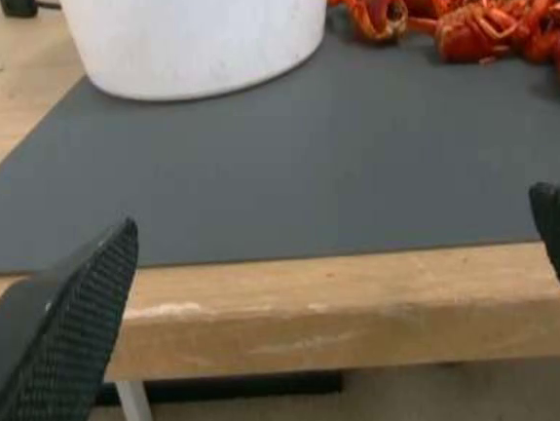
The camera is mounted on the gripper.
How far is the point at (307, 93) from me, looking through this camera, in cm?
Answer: 29.8
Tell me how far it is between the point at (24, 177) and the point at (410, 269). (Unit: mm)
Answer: 203
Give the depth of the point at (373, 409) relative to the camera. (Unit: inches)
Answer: 41.9
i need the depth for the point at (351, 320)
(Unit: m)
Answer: 0.163
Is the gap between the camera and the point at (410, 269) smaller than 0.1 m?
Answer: No
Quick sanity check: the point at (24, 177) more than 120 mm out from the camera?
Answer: Yes
